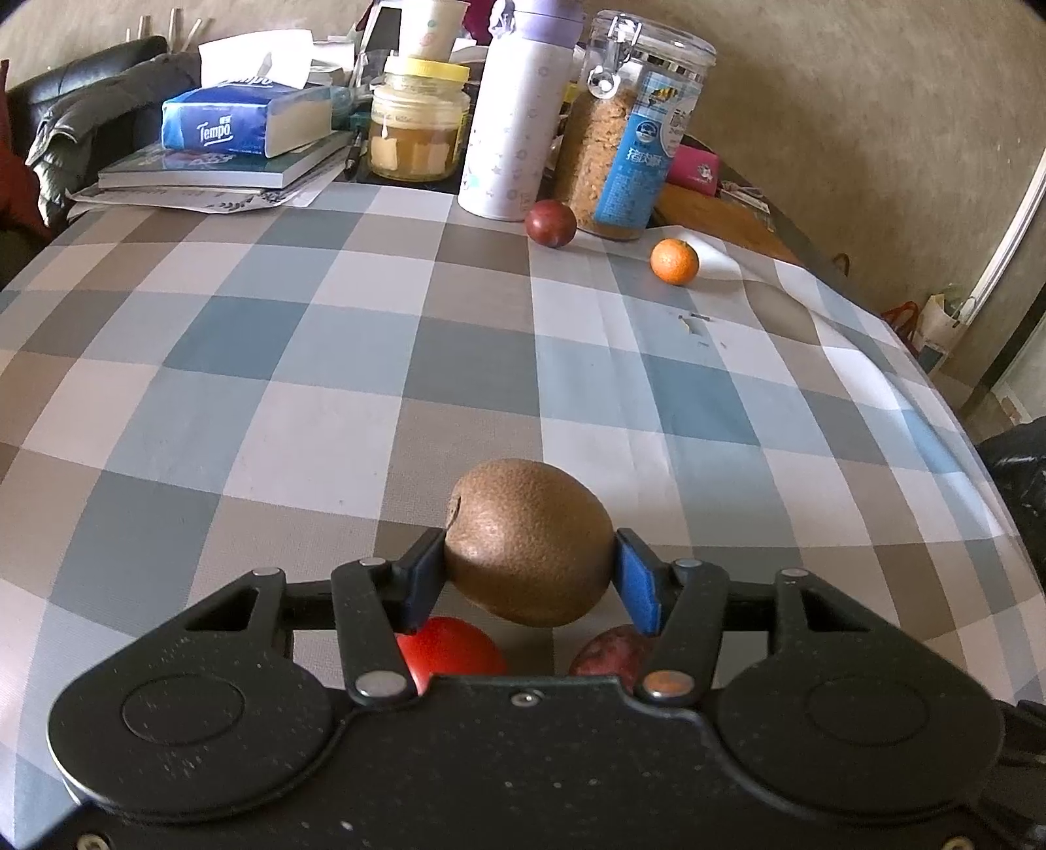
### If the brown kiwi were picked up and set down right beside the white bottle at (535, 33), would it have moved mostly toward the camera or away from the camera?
away from the camera

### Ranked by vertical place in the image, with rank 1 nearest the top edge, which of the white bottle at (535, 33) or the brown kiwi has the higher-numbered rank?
the brown kiwi

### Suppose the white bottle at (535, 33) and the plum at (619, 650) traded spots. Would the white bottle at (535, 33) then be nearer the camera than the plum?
yes

